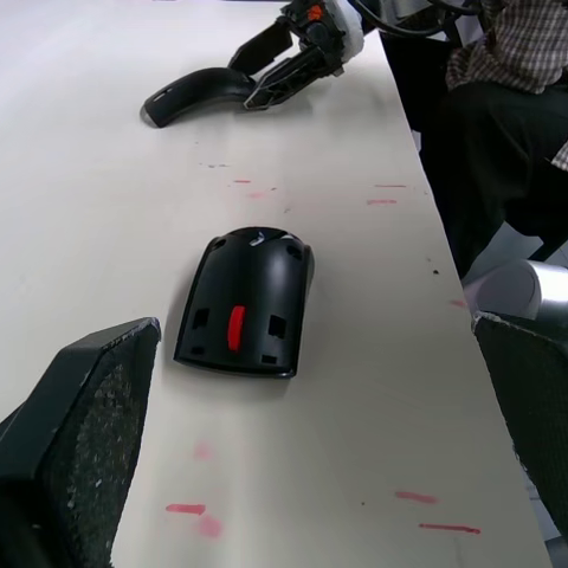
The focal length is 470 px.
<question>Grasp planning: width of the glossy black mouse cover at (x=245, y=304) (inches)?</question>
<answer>~2.2 inches.</answer>
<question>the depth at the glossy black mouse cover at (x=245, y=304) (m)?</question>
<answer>~0.217 metres.</answer>
